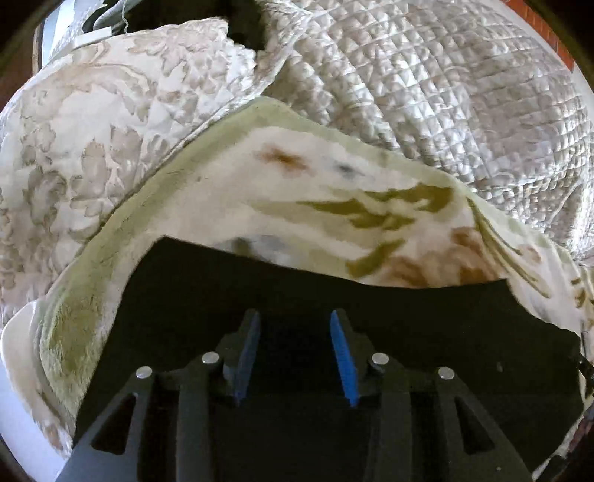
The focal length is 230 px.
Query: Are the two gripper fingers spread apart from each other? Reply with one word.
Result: Yes
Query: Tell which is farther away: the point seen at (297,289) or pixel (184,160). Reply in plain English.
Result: Pixel (184,160) is further.
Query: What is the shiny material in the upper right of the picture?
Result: A pale quilted bedspread
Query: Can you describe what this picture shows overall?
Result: A gripper with two dark fingers is held over a piece of black fabric. The fabric lies on a soft cream and green blanket with a floral pattern, and a shiny, pale quilted cover is bunched up behind it.
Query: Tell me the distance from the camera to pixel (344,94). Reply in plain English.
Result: The depth is 13 inches.
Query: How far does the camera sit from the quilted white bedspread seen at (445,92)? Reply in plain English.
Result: The quilted white bedspread seen at (445,92) sits about 11 inches away.
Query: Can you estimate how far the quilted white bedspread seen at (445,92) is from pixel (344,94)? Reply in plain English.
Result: Somewhere around 8 inches.
